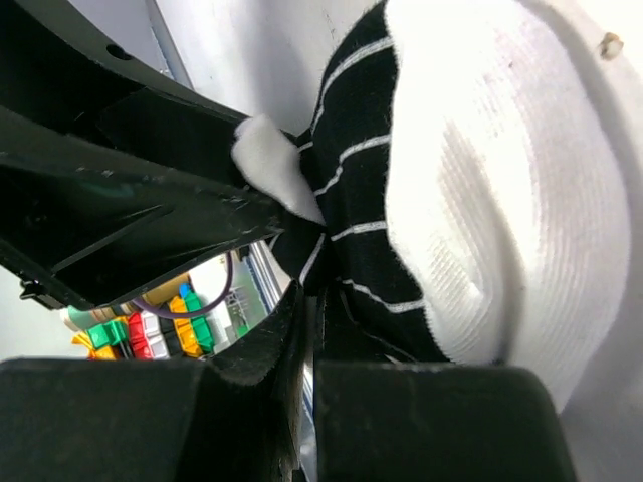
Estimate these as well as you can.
What is the depth value of point [339, 166]?
=> roughly 0.096 meters
Camera-wise, point [363, 343] or point [418, 70], which is closer?
=> point [418, 70]
What depth does the camera see point [393, 137] at?
=> roughly 0.070 meters
Work out how far point [375, 124] is from point [339, 166].
=> roughly 0.022 meters
Work out how far point [217, 183] is from the camera's viewpoint.
=> roughly 0.123 meters
What's the as-the-crow-flies distance from point [265, 48] to point [418, 70]?
=> roughly 0.111 meters
Where along the depth axis is point [265, 48], counting from the camera?
=> roughly 0.154 meters
